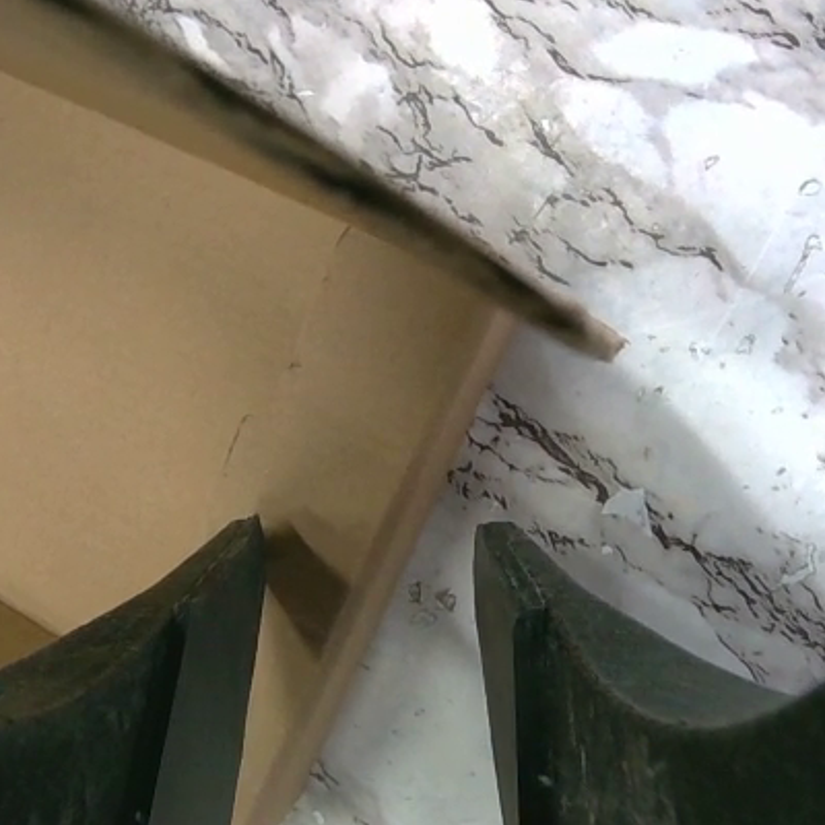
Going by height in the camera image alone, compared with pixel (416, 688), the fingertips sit higher.
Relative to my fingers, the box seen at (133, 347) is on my left.
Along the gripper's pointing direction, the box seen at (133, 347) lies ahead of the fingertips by 6.3 centimetres.
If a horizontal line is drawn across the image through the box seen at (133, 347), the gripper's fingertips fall below it.
